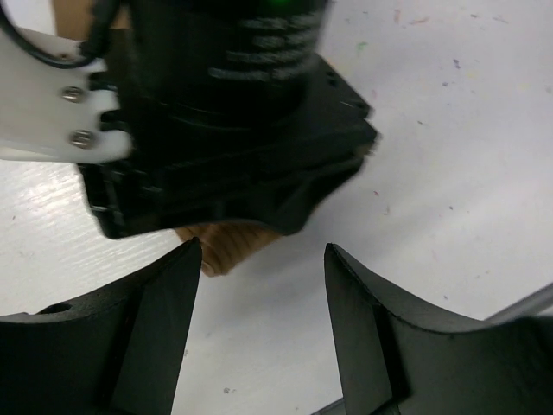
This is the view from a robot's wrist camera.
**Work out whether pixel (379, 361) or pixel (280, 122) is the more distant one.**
pixel (280, 122)

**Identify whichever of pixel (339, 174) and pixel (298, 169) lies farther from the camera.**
pixel (339, 174)

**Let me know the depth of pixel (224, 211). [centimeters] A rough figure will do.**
13

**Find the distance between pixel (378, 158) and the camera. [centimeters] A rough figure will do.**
22

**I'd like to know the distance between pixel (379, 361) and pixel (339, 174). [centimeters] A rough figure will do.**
9

